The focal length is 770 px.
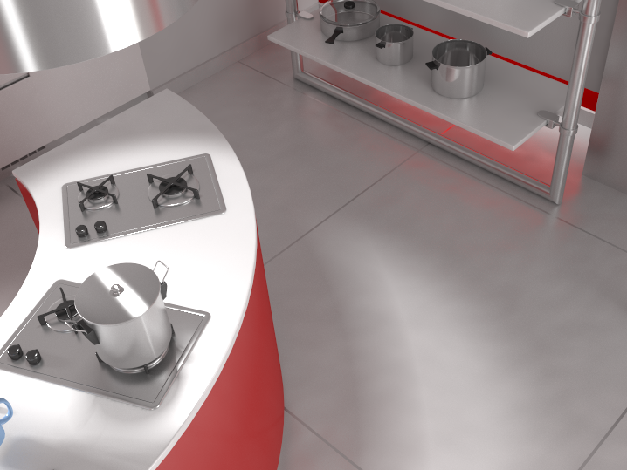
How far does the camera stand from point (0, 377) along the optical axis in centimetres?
185

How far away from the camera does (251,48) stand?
462 cm

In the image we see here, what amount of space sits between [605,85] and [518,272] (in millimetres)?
890

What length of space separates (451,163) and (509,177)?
0.30 meters

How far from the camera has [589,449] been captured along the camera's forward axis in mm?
2556

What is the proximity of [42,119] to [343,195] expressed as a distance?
153cm

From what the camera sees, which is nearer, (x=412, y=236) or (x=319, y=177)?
(x=412, y=236)

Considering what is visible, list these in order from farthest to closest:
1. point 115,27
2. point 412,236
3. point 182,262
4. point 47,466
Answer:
point 412,236 → point 182,262 → point 47,466 → point 115,27

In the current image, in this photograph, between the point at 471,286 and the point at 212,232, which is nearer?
the point at 212,232

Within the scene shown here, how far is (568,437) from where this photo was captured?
2.60m

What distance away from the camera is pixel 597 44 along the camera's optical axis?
10.7ft

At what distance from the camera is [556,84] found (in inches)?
135

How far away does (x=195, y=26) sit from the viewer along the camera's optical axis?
14.0ft

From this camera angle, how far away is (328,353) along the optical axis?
2.94 m

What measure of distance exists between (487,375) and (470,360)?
3.5 inches

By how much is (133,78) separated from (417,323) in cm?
211

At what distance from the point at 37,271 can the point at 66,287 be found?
0.12m

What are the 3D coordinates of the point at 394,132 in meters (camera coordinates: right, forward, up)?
(0.41, 3.96, 0.53)

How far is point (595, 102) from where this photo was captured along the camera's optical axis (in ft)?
12.4

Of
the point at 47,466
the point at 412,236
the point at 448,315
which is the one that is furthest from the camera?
the point at 412,236

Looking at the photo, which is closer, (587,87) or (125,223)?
(125,223)

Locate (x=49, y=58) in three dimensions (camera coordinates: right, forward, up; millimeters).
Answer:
(-450, 1341, 301)

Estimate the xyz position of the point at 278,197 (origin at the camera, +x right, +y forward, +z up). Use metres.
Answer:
(-0.16, 3.64, 0.18)
